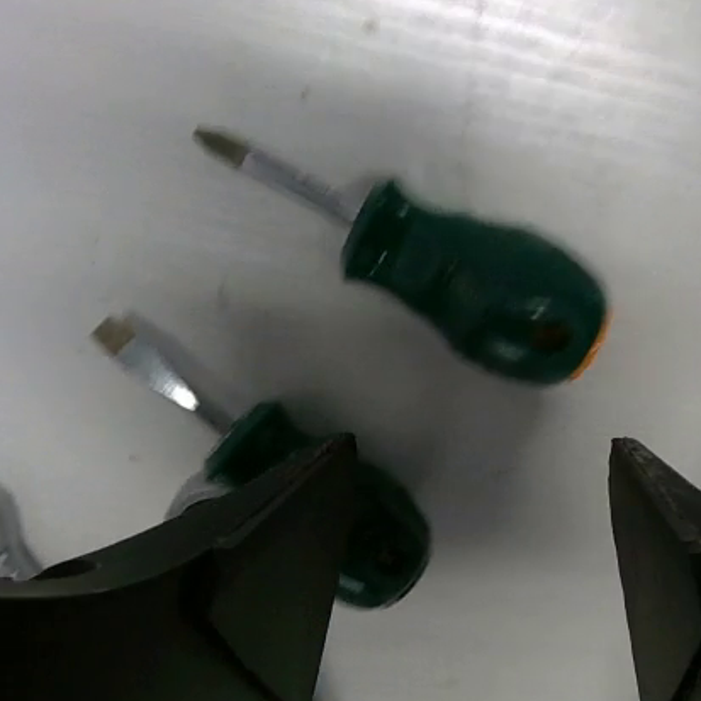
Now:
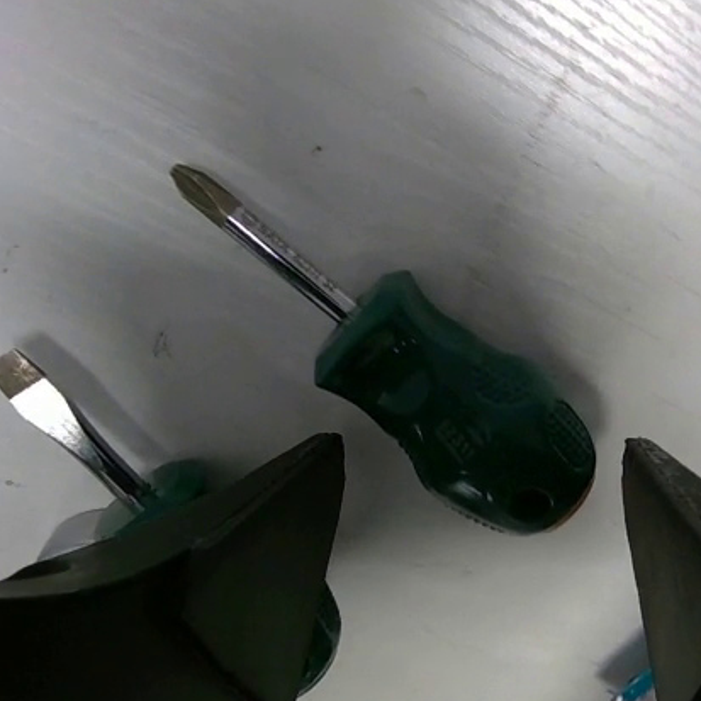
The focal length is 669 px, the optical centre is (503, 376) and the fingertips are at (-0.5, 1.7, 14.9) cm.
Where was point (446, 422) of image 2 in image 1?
[460, 292]
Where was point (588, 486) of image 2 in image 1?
[606, 326]
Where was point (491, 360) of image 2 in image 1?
[487, 232]
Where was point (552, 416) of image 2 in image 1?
[555, 269]
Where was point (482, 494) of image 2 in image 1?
[512, 346]
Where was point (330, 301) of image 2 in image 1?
[339, 214]
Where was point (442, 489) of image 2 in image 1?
[475, 356]
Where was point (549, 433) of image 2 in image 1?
[553, 280]
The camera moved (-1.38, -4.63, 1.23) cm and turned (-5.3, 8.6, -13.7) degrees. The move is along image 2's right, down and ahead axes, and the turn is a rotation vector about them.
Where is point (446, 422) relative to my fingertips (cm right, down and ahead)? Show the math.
Same point in image 1: (460, 292)
Lens distortion: small
With the camera's turn undone = (460, 292) rotated by (5.3, -8.6, 13.7) degrees = (386, 206)
Shift in y = 206 − 422 = -216 px
Pixels from centre = 206 − 376 = -170 px
Depth = (focal length × move down − pixels from centre × move ahead) ÷ shift = (669 × (-4.63) − (-170) × 1.23) ÷ (-216) = (-3097.47 − (-209.1)) ÷ (-216) = -2888.37 ÷ (-216) = 13.4 cm
Right of the camera = (x − centre x) × depth ÷ focal length = (446 − 503) × 13.4 ÷ 669 = -1.1 cm
Down from the camera = (y − centre y) × depth ÷ focal length = (422 − 376) × 13.4 ÷ 669 = 0.9 cm
Offset = (right, down, depth) − fingertips = (-1.1, 0.9, 13.4) − (-0.5, 1.7, 14.9) = (-0.6, -0.8, -1.5) cm
Between the fingers? maybe
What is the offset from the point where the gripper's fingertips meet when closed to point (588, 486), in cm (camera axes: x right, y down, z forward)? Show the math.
Same point in image 1: (606, 326)
Lens distortion: small
With the camera's turn undone = (606, 326) rotated by (5.3, -8.6, 13.7) degrees = (522, 279)
Shift in y = 279 − 486 = -207 px
Pixels from centre = 279 − 376 = -97 px
Depth = (focal length × move down − pixels from centre × move ahead) ÷ shift = (669 × (-4.63) − (-97) × 1.23) ÷ (-207) = (-3097.47 − (-119.31)) ÷ (-207) = -2978.16 ÷ (-207) = 14.4 cm
Right of the camera = (x − centre x) × depth ÷ focal length = (588 − 503) × 14.4 ÷ 669 = 1.8 cm
Down from the camera = (y − centre y) × depth ÷ focal length = (486 − 376) × 14.4 ÷ 669 = 2.4 cm
Offset = (right, down, depth) − fingertips = (1.8, 2.4, 14.4) − (-0.5, 1.7, 14.9) = (2.3, 0.7, -0.5) cm
Between the fingers? maybe
